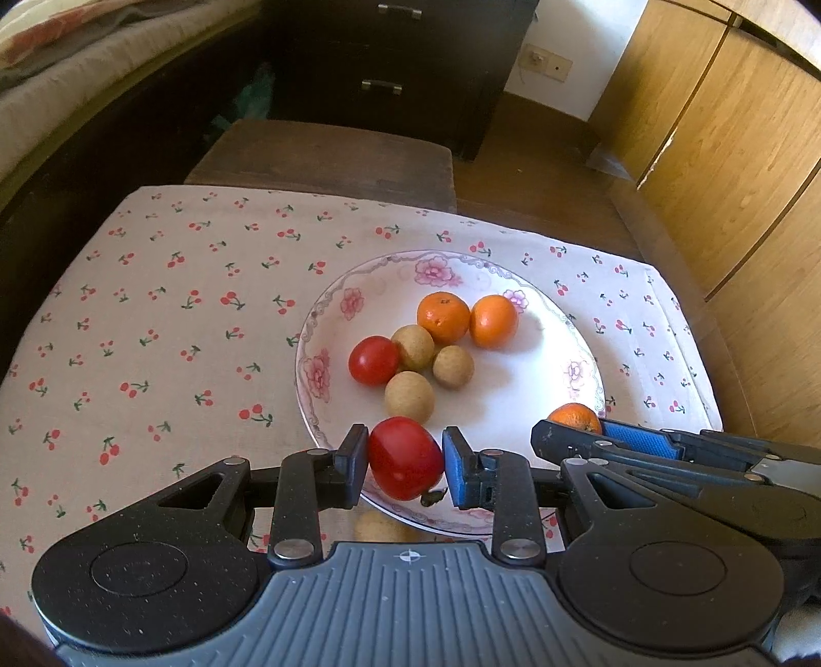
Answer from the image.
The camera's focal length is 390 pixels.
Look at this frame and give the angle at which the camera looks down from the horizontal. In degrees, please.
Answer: 52°
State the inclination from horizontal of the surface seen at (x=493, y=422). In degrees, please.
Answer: 1°
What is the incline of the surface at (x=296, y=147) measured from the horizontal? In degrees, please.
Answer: 2°
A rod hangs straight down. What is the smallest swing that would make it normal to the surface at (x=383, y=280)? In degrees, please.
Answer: 45°
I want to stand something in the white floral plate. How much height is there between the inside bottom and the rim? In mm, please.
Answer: 28 mm
